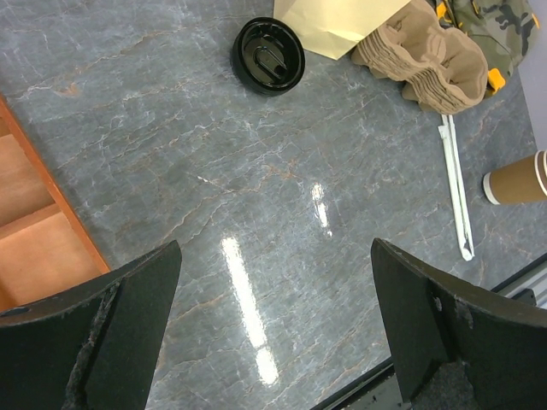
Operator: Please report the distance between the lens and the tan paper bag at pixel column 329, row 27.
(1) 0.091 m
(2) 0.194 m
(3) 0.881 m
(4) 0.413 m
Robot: (4)
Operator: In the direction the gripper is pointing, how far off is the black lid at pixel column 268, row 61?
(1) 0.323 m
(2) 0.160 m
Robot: (1)
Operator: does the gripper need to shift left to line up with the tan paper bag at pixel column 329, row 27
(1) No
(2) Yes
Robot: (1)
